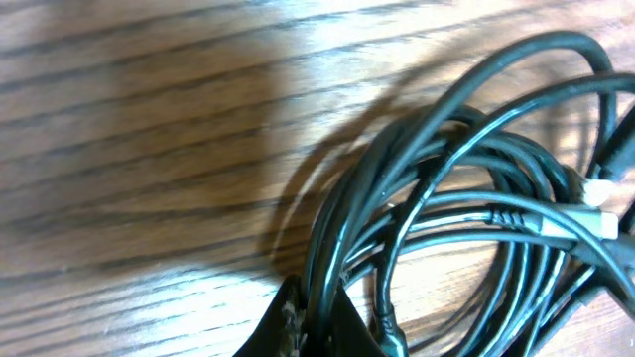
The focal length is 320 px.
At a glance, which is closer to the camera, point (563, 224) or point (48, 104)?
point (48, 104)

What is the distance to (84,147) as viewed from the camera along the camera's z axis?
2.91 inches

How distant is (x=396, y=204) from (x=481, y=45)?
2.07 inches

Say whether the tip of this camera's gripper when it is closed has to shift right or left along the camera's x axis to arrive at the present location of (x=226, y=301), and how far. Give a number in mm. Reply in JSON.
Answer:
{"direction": "left", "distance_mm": 27}

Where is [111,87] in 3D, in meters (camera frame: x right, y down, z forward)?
(-0.046, -0.020, 0.071)

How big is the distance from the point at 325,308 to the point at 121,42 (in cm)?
7.5

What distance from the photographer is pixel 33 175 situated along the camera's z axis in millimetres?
73

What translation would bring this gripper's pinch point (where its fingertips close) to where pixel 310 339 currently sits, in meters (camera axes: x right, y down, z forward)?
(-0.001, 0.004, -0.019)

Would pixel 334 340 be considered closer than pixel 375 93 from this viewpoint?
Yes

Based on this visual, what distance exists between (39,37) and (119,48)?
1.4cm

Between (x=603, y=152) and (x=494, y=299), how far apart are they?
0.066 metres

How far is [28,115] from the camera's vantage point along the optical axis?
6.9 centimetres

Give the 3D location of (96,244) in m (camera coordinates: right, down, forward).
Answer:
(-0.057, 0.017, 0.082)

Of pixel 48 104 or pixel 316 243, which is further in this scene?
pixel 316 243

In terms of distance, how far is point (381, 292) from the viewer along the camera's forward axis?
0.340 feet

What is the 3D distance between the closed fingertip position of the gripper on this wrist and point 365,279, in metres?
0.021

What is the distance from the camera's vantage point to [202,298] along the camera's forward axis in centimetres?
9.5

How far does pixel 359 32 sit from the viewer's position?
82mm

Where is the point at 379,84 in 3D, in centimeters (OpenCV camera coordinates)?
(1.7, -2.6, 8.8)

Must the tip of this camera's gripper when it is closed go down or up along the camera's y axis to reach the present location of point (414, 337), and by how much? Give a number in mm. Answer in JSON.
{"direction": "down", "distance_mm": 29}

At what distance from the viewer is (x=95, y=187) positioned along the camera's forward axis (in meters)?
0.077

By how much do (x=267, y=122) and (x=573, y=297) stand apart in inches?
5.86

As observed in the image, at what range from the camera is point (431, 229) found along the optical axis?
0.109 meters

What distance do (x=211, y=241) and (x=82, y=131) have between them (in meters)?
0.041

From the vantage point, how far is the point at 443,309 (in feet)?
0.410
